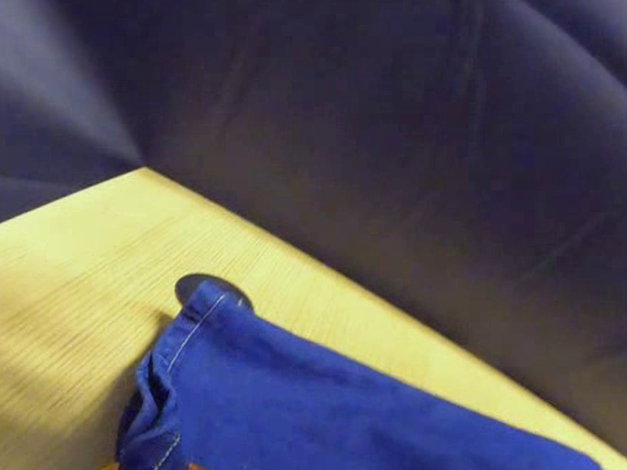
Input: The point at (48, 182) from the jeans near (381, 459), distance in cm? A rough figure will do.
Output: 36
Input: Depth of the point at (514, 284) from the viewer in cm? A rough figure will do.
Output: 33
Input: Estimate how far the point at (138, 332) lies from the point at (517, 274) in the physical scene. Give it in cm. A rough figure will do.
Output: 28
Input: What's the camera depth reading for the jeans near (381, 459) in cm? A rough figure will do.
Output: 20
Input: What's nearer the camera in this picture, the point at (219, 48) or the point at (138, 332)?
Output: point at (138, 332)
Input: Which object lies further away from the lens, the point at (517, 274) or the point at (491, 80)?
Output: point at (517, 274)
